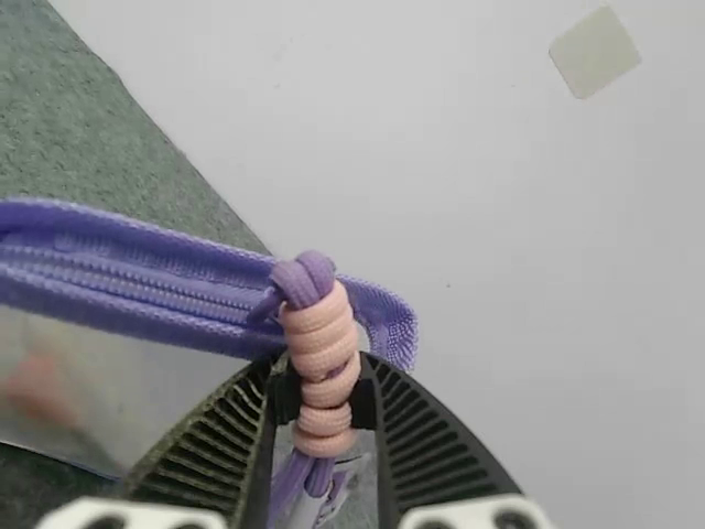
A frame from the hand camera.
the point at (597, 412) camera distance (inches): 21
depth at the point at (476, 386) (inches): 22
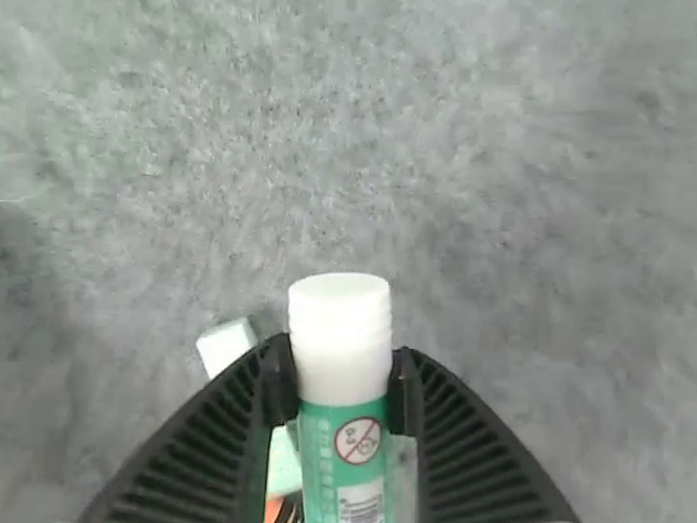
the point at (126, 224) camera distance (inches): 8
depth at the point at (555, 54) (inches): 8
